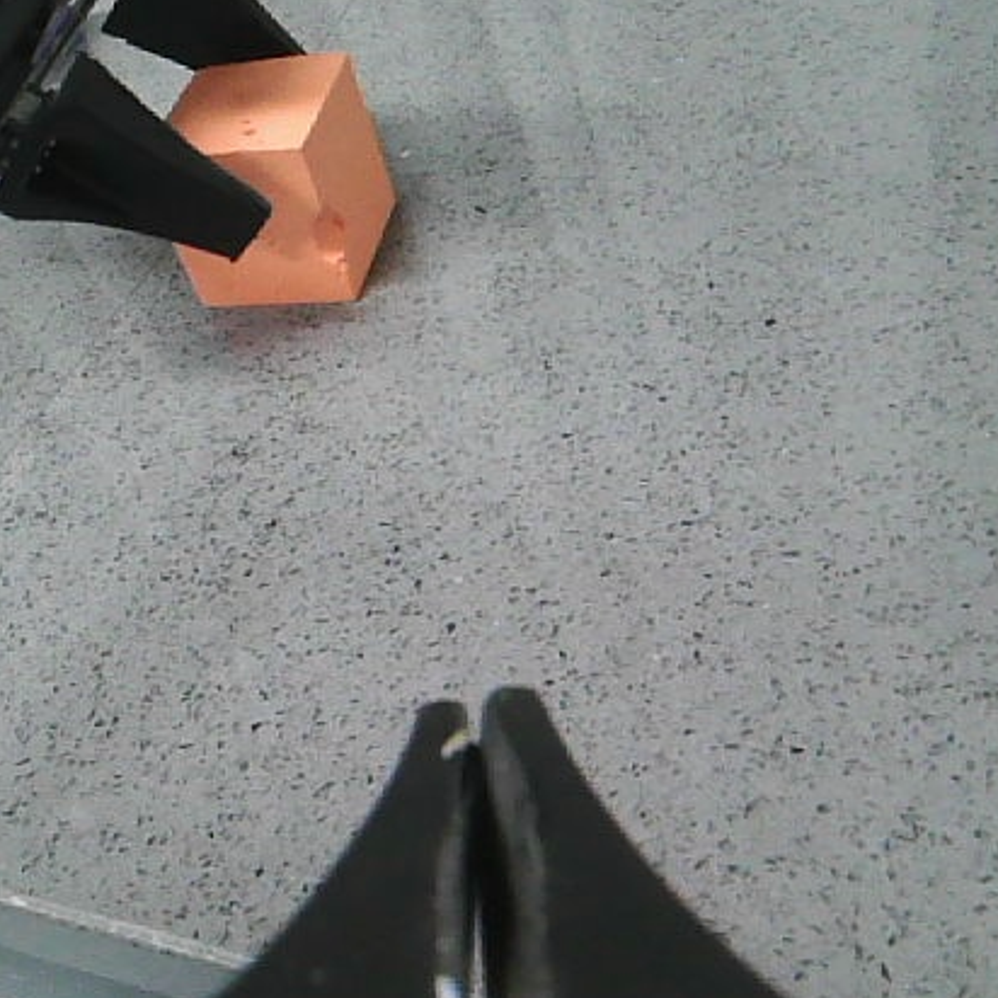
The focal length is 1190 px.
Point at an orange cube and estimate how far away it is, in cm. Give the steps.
Location: (284, 124)
Edge pixels: (276, 58), (290, 300)
Size in the image = √((290 − 276)² + (300 − 58)²) = 242 px
Real size ≈ 8.2 cm
Depth = focal length × real size ÷ size in the image = 1190 × 8.2 ÷ 242 = 40.3 cm
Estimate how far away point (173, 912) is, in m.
0.271
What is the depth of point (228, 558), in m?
0.343
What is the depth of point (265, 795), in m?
0.286
